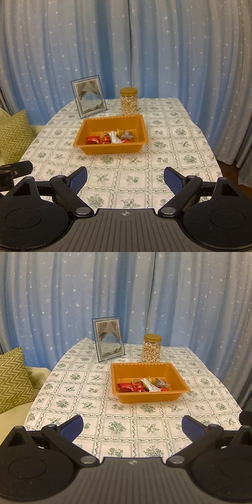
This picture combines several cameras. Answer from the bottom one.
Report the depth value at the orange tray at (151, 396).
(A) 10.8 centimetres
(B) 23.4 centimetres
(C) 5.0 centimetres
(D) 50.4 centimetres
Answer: D
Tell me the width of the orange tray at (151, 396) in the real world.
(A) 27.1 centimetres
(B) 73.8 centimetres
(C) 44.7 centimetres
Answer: A
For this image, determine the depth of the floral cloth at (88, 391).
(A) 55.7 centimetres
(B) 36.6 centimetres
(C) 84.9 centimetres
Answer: A
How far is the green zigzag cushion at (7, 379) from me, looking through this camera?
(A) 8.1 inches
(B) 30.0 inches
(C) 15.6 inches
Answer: B
